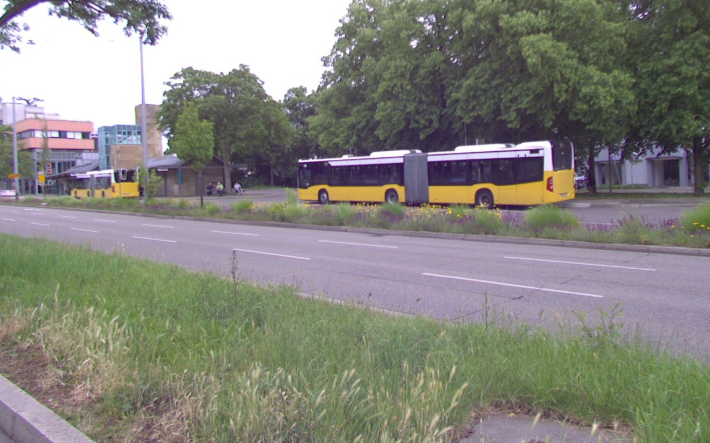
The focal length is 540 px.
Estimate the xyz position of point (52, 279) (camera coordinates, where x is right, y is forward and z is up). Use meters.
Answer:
(-4.27, 7.70, -0.79)

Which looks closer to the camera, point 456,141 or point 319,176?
point 456,141

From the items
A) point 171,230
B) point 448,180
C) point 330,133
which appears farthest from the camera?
point 330,133

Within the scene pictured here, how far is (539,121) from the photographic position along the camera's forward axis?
89.7 ft

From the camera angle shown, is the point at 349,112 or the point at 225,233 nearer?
the point at 225,233

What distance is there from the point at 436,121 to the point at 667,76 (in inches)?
472

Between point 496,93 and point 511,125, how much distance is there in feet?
11.1

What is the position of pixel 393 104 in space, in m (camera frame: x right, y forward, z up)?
(2.29, 31.71, 6.81)

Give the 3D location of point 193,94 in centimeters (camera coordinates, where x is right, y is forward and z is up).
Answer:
(-1534, 5043, 1173)

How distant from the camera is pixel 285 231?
20246 millimetres

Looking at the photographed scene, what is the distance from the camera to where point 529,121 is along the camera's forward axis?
28242mm

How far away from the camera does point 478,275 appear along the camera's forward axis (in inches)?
359

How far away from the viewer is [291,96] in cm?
7621

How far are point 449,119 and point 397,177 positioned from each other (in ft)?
15.2

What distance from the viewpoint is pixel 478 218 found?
1619cm

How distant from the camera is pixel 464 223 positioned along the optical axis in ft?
53.3

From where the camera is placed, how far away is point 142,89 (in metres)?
34.3

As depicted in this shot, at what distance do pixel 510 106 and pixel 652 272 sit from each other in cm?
1879

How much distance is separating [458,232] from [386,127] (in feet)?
54.3

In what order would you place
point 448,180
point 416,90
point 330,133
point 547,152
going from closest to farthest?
1. point 547,152
2. point 448,180
3. point 416,90
4. point 330,133

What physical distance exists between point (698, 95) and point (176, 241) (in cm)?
2356

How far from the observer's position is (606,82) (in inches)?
932

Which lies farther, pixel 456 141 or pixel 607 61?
pixel 456 141
